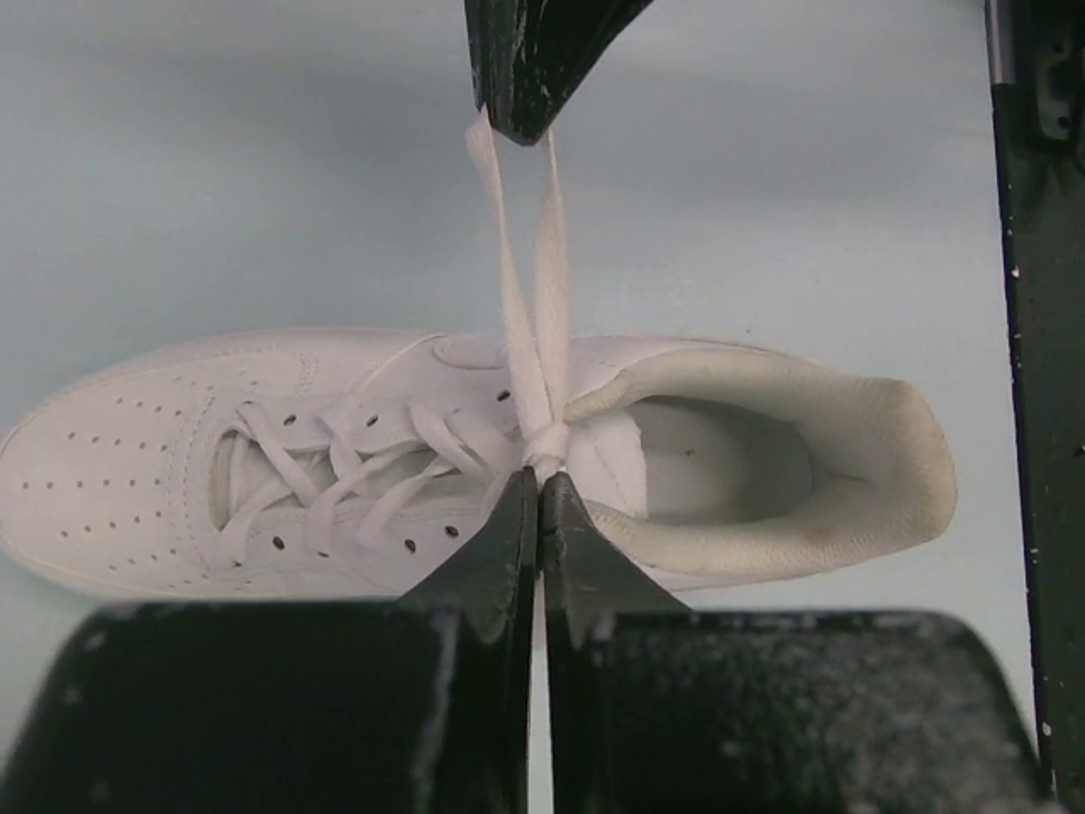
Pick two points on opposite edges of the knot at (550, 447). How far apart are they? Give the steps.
True span ≈ 1.2 cm
Endpoints: (529, 466), (568, 433)
Span in the image = √((568 − 529)² + (466 − 433)²) = 51 px
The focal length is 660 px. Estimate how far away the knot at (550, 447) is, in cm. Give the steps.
Distance from the camera = focal length × true span / span in the image = 660 × 1.2 / 51 = 15.5 cm
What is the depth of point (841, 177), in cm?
31.2
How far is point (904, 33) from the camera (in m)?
0.33
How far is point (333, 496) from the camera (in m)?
0.17
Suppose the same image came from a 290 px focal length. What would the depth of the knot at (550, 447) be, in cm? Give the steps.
Distance from the camera = focal length × true span / span in the image = 290 × 1.2 / 51 = 6.8 cm
